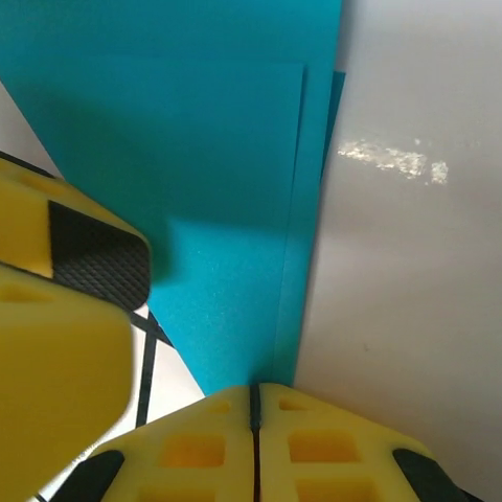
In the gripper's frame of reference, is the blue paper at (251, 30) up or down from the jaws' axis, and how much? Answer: 7.6 cm up
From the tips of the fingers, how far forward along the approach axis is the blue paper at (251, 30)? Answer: Approximately 1.7 cm
